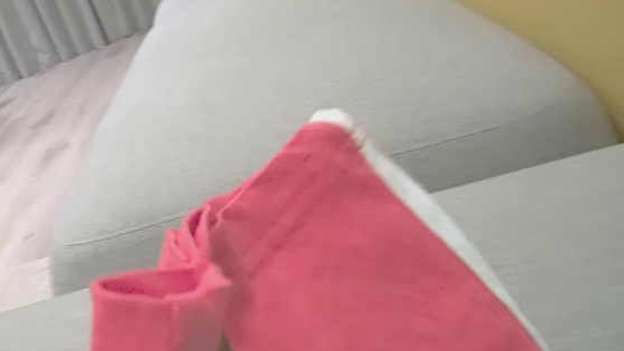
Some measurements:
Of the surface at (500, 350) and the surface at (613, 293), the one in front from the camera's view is the surface at (500, 350).
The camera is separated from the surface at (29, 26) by 331.7cm.
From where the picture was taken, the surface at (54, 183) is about 162.4cm away.
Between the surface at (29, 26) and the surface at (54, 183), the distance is 217.0cm.
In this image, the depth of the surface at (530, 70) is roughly 59.0cm.
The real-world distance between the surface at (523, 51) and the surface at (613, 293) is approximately 40.9cm.
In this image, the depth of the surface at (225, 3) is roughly 119.6cm.
